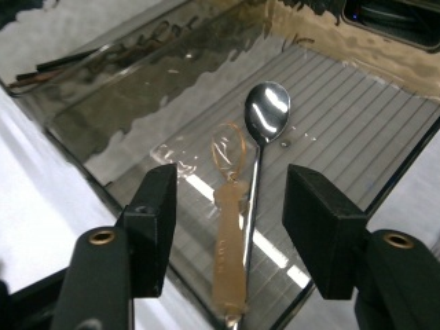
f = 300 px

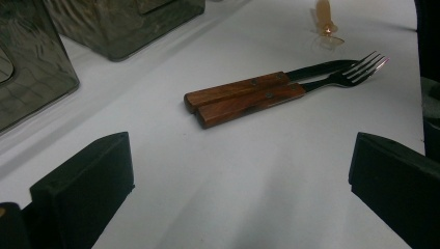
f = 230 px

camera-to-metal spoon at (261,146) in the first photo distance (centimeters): 23.0
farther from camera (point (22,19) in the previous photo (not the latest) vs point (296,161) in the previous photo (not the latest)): point (22,19) in the previous photo (not the latest)
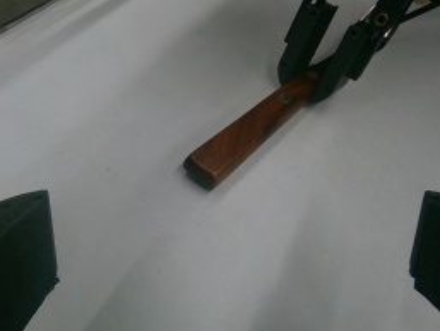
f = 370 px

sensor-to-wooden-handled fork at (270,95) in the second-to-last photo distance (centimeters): 18.6
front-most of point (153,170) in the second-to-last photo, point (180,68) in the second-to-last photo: point (153,170) in the second-to-last photo
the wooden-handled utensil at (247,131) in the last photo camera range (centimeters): 16.3
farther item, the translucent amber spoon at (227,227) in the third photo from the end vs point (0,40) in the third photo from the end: point (0,40) in the third photo from the end
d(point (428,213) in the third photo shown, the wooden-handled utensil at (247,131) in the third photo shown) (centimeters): 9.6
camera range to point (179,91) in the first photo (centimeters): 22.9
